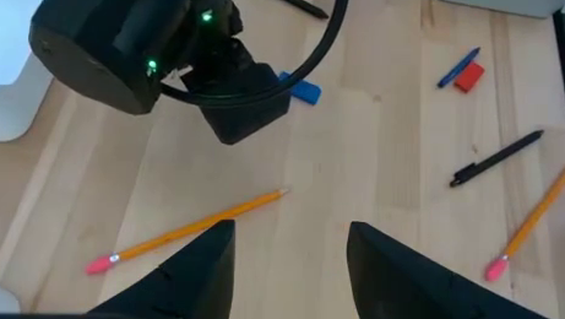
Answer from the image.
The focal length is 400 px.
the spot at column 120, row 174 to the spot at column 238, row 312 dist (mm):
170
the spot at column 546, row 39 depth estimate (mm):
548
nearest to cam (the spot at column 436, row 280|the spot at column 120, row 174):
spot at column 436, row 280
camera-to-spot at column 309, row 280 distance (mm):
363
